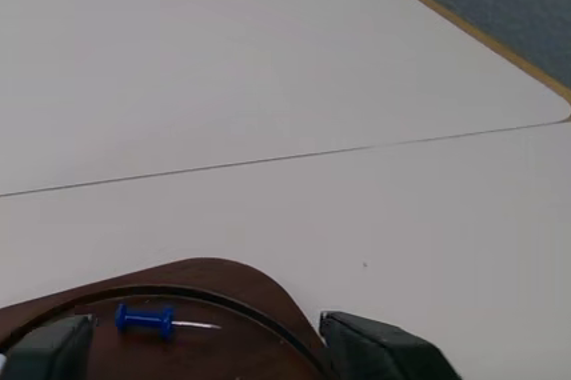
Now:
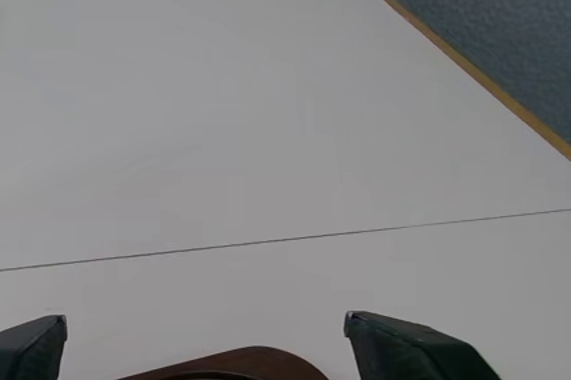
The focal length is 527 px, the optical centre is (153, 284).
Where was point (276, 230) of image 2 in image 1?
[228, 156]
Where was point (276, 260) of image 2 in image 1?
[228, 184]
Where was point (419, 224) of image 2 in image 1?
[375, 146]
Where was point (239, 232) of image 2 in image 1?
[188, 160]
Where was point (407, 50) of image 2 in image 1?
out of view
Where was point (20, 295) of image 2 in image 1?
out of view
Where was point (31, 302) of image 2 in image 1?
out of view
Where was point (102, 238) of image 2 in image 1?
[43, 171]
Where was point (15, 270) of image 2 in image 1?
out of view
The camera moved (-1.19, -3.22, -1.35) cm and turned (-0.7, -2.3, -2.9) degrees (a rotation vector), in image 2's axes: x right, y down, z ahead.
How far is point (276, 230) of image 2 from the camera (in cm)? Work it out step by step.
Match in image 1: (228, 156)
Lens distortion: small
With the camera's turn undone = (228, 156) rotated by (0.7, 2.3, 2.9) degrees = (257, 153)
Parallax in y = 153 - 230 = -77 px
Pixels from centre = 153 - 284 = -131 px
Depth = (focal length * move down - pixels from centre * move ahead) / parallax = (527 * (-3.22) - (-131) * (-1.35)) / (-77) = (-1696.94 - 176.85) / (-77) = -1873.79 / (-77) = 24.3 cm
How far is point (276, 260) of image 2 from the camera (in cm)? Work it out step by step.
Match in image 1: (228, 184)
Lens distortion: small
With the camera's turn undone = (228, 184) rotated by (0.7, 2.3, 2.9) degrees = (255, 181)
Parallax in y = 181 - 260 = -79 px
Pixels from centre = 181 - 284 = -103 px
Depth = (focal length * move down - pixels from centre * move ahead) / parallax = (527 * (-3.22) - (-103) * (-1.35)) / (-79) = (-1696.94 - 139.05) / (-79) = -1835.99 / (-79) = 23.2 cm
